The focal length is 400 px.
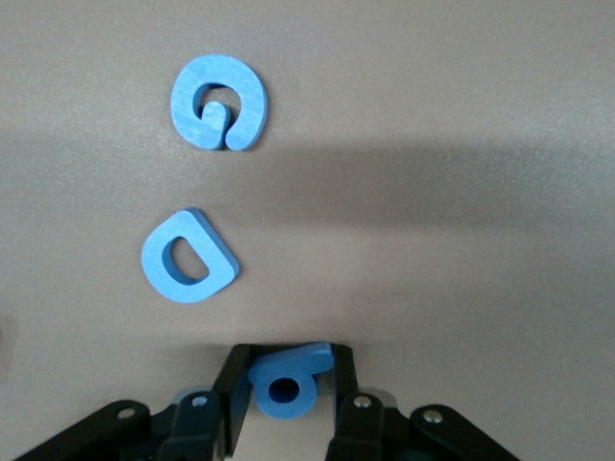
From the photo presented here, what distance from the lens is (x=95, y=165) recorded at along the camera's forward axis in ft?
0.48

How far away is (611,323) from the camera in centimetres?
15.0

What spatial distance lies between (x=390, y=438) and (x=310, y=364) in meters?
0.05

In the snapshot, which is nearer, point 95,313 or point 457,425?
point 457,425

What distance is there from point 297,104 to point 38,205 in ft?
0.34

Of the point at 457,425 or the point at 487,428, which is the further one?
the point at 487,428

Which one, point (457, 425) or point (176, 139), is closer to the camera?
point (457, 425)

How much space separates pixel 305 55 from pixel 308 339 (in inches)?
4.09

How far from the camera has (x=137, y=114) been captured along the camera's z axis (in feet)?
0.47

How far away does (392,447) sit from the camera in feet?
0.35

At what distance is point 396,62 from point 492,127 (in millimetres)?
41

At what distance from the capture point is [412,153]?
142 millimetres

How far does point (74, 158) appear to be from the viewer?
0.15 m

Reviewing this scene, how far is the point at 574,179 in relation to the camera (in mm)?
141

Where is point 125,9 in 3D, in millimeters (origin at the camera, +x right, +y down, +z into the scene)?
(-62, -75, 137)

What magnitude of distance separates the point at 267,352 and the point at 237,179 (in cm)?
6.8

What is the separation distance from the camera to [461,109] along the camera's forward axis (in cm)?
13.8

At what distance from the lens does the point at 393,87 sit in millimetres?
138

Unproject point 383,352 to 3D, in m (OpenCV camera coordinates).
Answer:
(0.030, 0.048, 0.155)

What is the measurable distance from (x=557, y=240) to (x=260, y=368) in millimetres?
120

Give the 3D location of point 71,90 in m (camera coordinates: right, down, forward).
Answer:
(-0.083, -0.049, 0.142)
